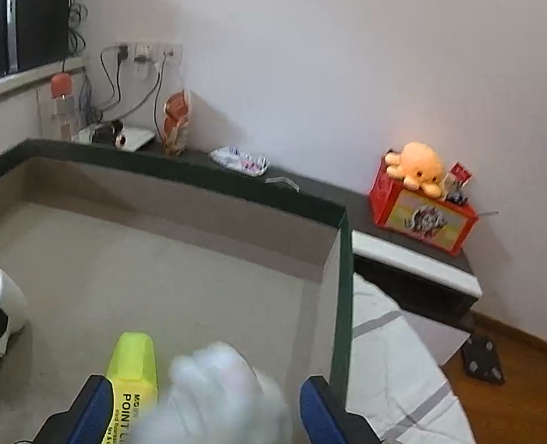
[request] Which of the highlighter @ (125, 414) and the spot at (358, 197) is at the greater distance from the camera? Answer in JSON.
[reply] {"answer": "spot at (358, 197)"}
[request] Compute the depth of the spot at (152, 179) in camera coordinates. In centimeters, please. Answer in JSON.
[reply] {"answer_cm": 25.0}
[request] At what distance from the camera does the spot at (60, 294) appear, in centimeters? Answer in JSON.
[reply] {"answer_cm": 18.1}
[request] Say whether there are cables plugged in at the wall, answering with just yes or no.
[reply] Yes
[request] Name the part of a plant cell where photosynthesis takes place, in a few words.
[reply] The chloroplast
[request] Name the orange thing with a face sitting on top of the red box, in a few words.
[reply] A plush octopus toy
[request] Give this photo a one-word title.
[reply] Box
